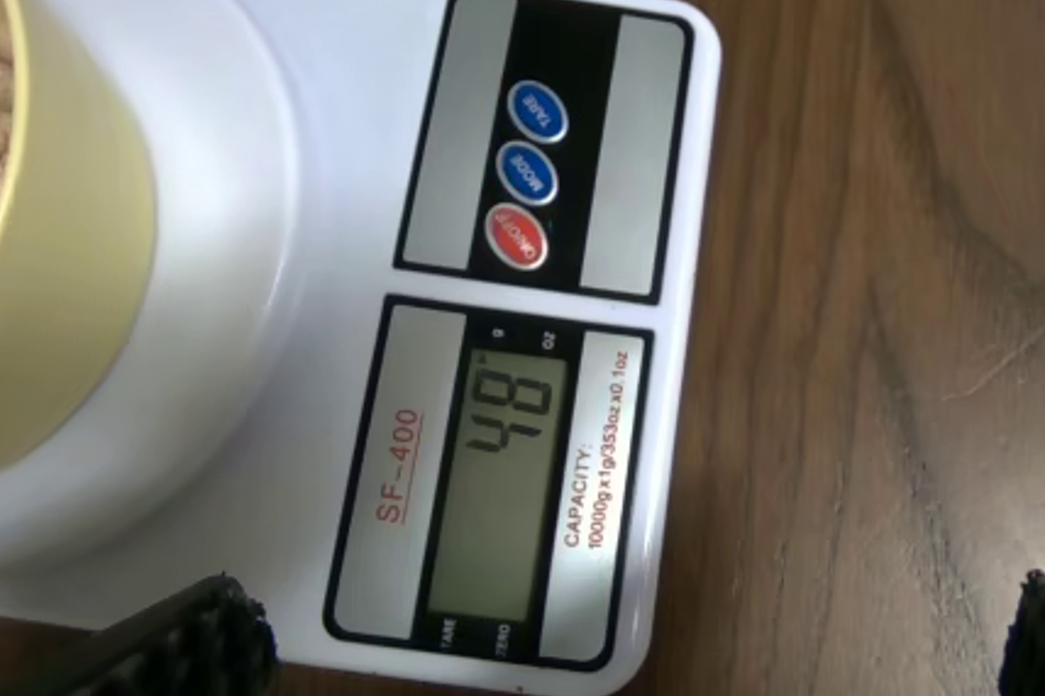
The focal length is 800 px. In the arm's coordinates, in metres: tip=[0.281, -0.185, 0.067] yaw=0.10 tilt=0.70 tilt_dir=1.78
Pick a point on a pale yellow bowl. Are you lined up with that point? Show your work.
Pale yellow bowl: at (32, 338)
Going straight down, the gripper lands at: (670, 599)
Error right in the picture ≈ -0.091 m
Error up in the picture ≈ 0.039 m
Picture right, in the arm's axes = (cos(yaw), sin(yaw)) = (cos(0.10), sin(0.10)) = (0.995, 0.100)
Picture up, in the arm's axes = (-sin(yaw), cos(yaw)) = (-0.100, 0.995)
Move = error right × picture right + error up × picture up = -0.091 × (0.995, 0.100) + 0.039 × (-0.100, 0.995) = (-0.094, 0.030) m
Target = tip + move = (0.281, -0.185) + (-0.094, 0.030) = (0.187, -0.155) m
Distance to move = √((-0.094)² + 0.030²) = 0.099 m
Lined up (within 0.02 m)? 0.099 ≥ 0.02, so no
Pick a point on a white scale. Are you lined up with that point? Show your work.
White scale: at (369, 435)
Going straight down, the gripper lands at: (670, 599)
Error right in the picture ≈ -0.058 m
Error up in the picture ≈ 0.031 m
Picture right, in the arm's axes = (cos(yaw), sin(yaw)) = (cos(0.10), sin(0.10)) = (0.995, 0.100)
Picture up, in the arm's axes = (-sin(yaw), cos(yaw)) = (-0.100, 0.995)
Move = error right × picture right + error up × picture up = -0.058 × (0.995, 0.100) + 0.031 × (-0.100, 0.995) = (-0.061, 0.025) m
Target = tip + move = (0.281, -0.185) + (-0.061, 0.025) = (0.220, -0.160) m
Distance to move = √((-0.061)² + 0.025²) = 0.066 m
Lined up (within 0.02 m)? 0.066 ≥ 0.02, so no
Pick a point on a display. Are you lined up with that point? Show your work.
Display: at (509, 413)
Going straight down, the gripper lands at: (670, 599)
Error right in the picture ≈ -0.032 m
Error up in the picture ≈ 0.036 m
Picture right, in the arm's axes = (cos(yaw), sin(yaw)) = (cos(0.10), sin(0.10)) = (0.995, 0.100)
Picture up, in the arm's axes = (-sin(yaw), cos(yaw)) = (-0.100, 0.995)
Move = error right × picture right + error up × picture up = -0.032 × (0.995, 0.100) + 0.036 × (-0.100, 0.995) = (-0.035, 0.033) m
Target = tip + move = (0.281, -0.185) + (-0.035, 0.033) = (0.246, -0.152) m
Distance to move = √((-0.035)² + 0.033²) = 0.048 m
Lined up (within 0.02 m)? 0.048 ≥ 0.02, so no
